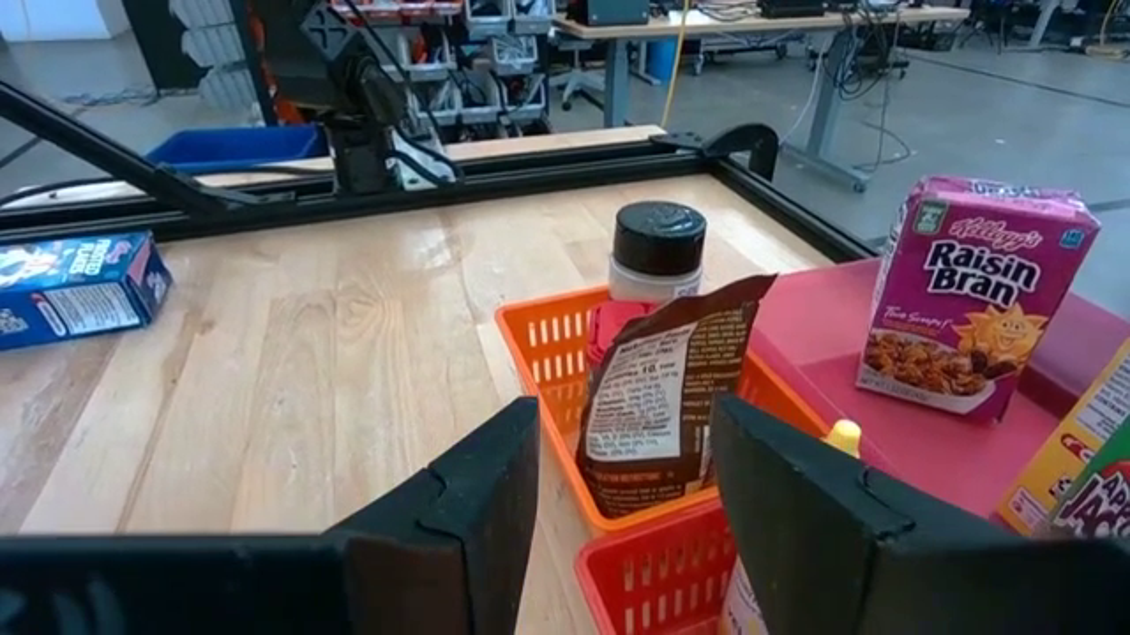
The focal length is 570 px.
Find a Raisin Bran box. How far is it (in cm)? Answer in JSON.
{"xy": [991, 239], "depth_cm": 26.7}
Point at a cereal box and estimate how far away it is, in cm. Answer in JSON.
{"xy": [1100, 411], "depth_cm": 21.4}
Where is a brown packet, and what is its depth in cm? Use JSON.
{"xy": [677, 353], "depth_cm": 21.9}
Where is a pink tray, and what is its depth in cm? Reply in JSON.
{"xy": [956, 457], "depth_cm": 29.8}
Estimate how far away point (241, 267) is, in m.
0.466
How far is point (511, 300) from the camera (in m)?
0.426
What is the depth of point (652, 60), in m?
3.746
